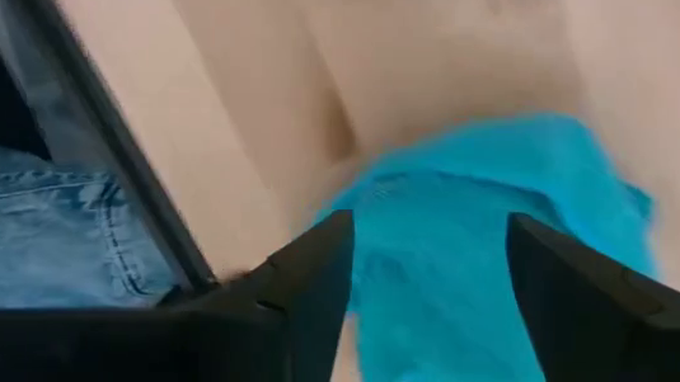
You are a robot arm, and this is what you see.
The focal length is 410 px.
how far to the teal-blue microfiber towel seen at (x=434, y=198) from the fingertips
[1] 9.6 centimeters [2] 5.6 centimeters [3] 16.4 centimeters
2

